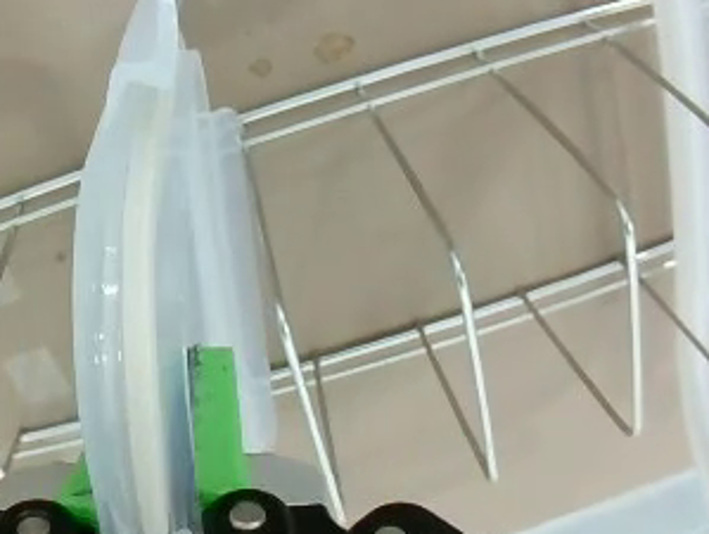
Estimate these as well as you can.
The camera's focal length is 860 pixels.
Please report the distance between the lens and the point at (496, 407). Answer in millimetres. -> Roughly 321mm from the viewpoint.
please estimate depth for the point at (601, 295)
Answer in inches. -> The depth is 12.0in.
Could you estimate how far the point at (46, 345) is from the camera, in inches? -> Estimated at 10.9in.
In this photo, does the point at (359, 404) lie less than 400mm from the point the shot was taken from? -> yes
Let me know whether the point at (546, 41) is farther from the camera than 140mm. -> yes
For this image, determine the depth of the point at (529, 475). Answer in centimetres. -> Depth: 34.2cm.
